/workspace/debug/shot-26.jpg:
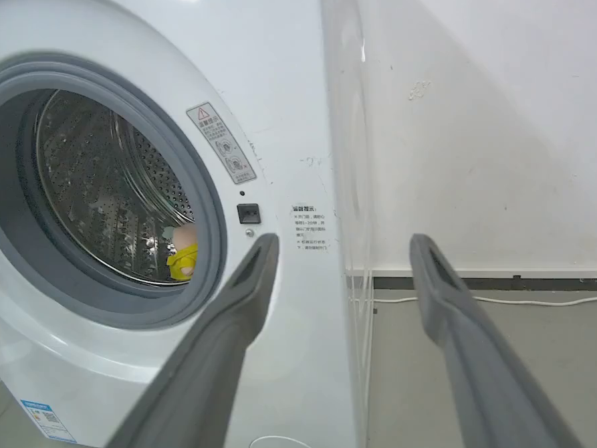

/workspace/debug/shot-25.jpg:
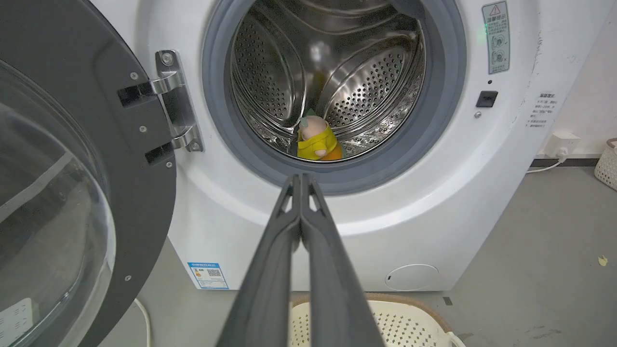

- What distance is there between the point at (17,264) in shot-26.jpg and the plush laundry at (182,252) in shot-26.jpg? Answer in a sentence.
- The point at (17,264) in shot-26.jpg and the plush laundry at (182,252) in shot-26.jpg are 22.3 centimeters apart.
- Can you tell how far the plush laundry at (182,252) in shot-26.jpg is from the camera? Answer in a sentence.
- The plush laundry at (182,252) in shot-26.jpg appears at a camera distance of 61.6 centimeters.
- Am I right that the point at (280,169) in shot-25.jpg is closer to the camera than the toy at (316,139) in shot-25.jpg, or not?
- yes
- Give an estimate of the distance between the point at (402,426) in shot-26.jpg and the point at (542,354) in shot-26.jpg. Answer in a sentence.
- The distance separating the point at (402,426) in shot-26.jpg and the point at (542,354) in shot-26.jpg is roughly 36.2 centimeters.
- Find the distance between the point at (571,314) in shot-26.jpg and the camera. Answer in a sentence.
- Looking through the camera, the point at (571,314) in shot-26.jpg is about 72.6 centimeters away.
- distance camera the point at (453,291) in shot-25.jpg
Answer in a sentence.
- The scene depth at the point at (453,291) in shot-25.jpg is 57.3 centimeters.
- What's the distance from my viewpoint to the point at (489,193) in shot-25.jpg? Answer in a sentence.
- The picture puts the point at (489,193) in shot-25.jpg at a depth of 36.8 centimeters.
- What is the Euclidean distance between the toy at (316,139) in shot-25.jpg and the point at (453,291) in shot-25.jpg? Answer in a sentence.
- The vector from the toy at (316,139) in shot-25.jpg to the point at (453,291) in shot-25.jpg has a length of 51.3 centimeters.
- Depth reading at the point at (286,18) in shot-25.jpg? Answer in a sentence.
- The estimated depth of the point at (286,18) in shot-25.jpg from the camera is 59.4 centimeters.
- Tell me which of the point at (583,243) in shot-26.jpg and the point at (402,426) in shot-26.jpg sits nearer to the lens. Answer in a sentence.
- Of the point at (402,426) in shot-26.jpg and the point at (583,243) in shot-26.jpg, the one nearer the lens is the point at (402,426) in shot-26.jpg.
